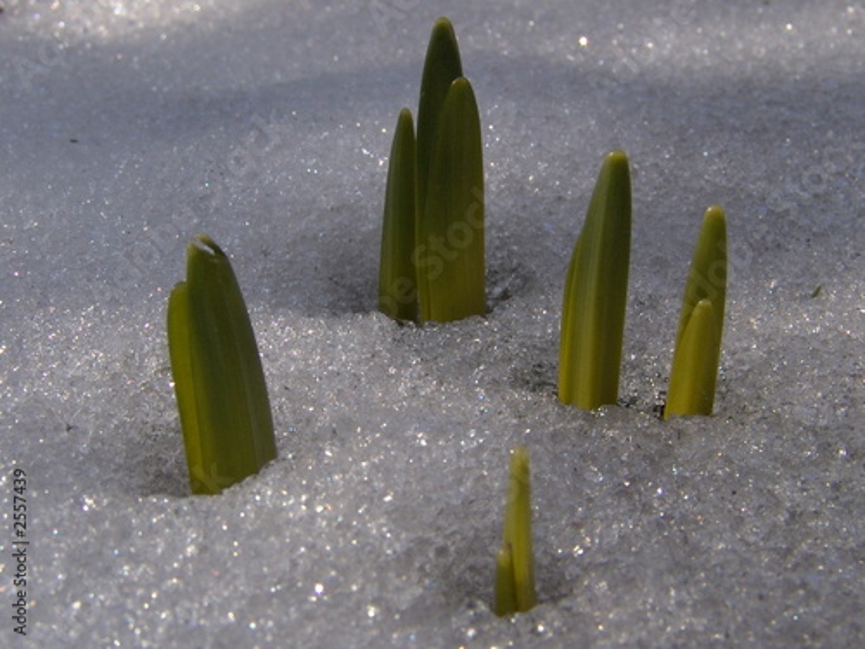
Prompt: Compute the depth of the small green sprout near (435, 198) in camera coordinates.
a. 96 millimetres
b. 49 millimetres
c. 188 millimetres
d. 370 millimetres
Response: d. 370 millimetres

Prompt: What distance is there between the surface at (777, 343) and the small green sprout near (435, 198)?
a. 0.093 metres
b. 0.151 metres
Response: a. 0.093 metres

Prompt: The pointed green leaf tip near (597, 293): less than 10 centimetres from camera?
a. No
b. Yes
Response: a. No

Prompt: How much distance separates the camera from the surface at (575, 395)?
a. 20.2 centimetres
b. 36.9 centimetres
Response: b. 36.9 centimetres

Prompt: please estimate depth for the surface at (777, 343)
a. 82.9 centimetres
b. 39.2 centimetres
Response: b. 39.2 centimetres

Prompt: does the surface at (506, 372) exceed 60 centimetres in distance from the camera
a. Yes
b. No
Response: b. No

